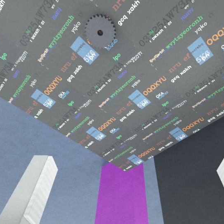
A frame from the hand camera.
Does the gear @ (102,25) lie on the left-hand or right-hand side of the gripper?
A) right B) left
B)
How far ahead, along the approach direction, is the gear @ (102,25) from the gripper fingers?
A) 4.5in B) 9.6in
B)
